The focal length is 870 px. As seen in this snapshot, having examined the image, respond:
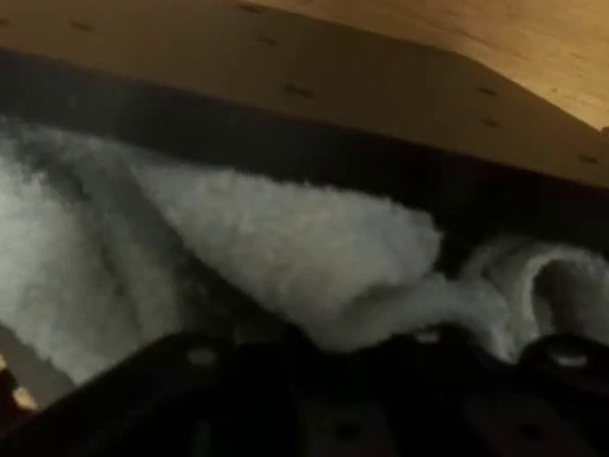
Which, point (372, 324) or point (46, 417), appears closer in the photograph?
point (46, 417)

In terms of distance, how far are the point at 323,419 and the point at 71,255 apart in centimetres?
6.3

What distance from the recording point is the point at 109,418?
0.105m

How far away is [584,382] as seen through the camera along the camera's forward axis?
0.403 feet

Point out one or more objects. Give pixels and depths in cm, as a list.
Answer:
- rumpled white cloth (287, 233): 13.3 cm

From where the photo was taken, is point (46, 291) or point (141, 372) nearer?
point (141, 372)

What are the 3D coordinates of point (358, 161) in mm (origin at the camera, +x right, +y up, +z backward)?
(8, 10, -135)

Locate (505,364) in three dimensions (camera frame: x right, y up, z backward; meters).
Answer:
(0.028, -0.019, -0.132)

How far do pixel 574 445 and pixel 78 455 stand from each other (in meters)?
0.055

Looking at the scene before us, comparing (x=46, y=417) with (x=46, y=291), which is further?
(x=46, y=291)

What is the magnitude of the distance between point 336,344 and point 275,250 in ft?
0.055

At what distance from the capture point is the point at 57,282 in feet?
0.474

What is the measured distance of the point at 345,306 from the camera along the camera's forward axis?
0.130m

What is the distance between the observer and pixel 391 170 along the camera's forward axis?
136mm

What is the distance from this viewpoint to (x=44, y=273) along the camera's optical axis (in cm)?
14.4

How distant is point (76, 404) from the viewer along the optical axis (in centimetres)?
10.7

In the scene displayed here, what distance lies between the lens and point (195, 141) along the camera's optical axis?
0.131m
